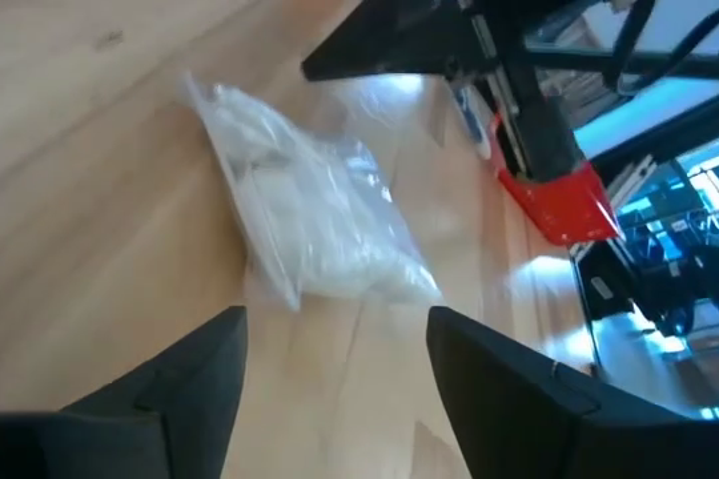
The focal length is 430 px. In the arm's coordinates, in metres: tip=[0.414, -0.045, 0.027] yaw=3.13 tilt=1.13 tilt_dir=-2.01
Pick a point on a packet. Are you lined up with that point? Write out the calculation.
Packet: pixel (304, 218)
Where the gripper would land, going straight down: (248, 363)
Gap right in the picture ≈ 0.004 m
Gap up in the picture ≈ 0.048 m
Picture right, in the arm's axes = (cos(yaw), sin(yaw)) = (cos(3.13), sin(3.13)) = (-1.000, 0.012)
Picture up, in the arm's axes = (-sin(yaw), cos(yaw)) = (-0.012, -1.000)
Move = gap right × picture right + gap up × picture up = 0.004 × (-1.000, 0.012) + 0.048 × (-0.012, -1.000) = (-0.005, -0.048) m
Target = tip + move = (0.414, -0.045) + (-0.005, -0.048) = (0.409, -0.093) m
Length of the move = √((-0.005)² + (-0.048)²) = 0.048 m
Lined up (within 0.02 m)? 0.048 ≥ 0.02, so no
